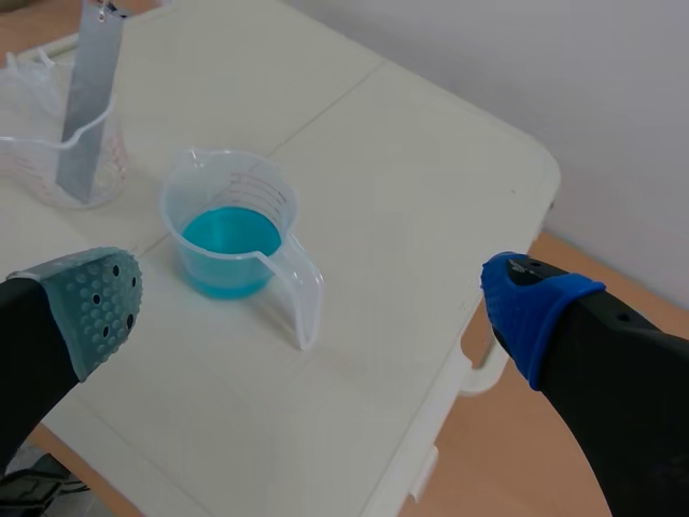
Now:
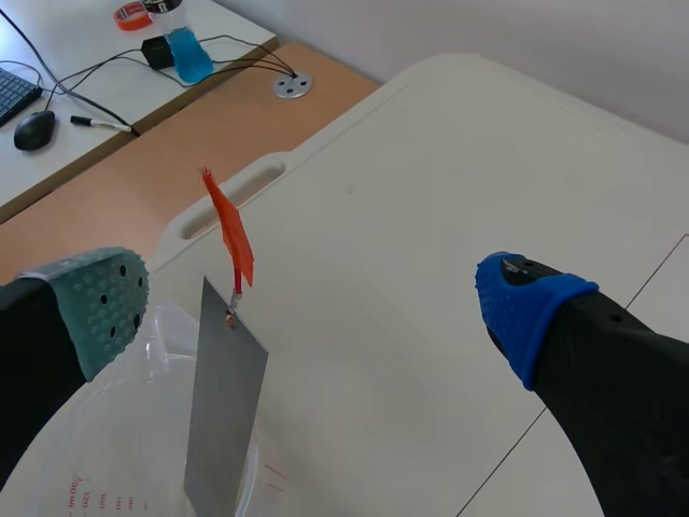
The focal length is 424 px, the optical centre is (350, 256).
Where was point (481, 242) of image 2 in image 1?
[241, 78]
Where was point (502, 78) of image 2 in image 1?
out of view
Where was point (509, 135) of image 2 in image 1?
[264, 28]
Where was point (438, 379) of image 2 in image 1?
[211, 136]
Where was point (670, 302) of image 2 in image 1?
[341, 109]
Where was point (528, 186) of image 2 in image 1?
[272, 55]
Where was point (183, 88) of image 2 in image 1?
out of view
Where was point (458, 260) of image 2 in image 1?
[226, 85]
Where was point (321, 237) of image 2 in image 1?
[133, 68]
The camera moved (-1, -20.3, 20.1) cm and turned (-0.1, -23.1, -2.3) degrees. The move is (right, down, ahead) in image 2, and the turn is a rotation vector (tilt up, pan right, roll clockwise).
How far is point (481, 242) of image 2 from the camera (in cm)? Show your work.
In image 1: (241, 78)
Lens distortion: small
Corrected for the turn = (241, 78) rotated by (0.1, 23.1, 2.3) degrees = (422, 79)
Disparity in y = 79 - 242 = -163 px
Pixels from centre = 79 - 256 = -177 px
Depth = (focal length * move down - pixels from centre * move ahead) / disparity = (424 * (-20.3) - (-177) * 20.1) / (-163) = (-8607.2 - (-3557.7)) / (-163) = -5049.5 / (-163) = 31.0 cm
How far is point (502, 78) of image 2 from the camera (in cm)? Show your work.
In image 1: out of view, so can't triangulate
Depth ~ 39.3 cm
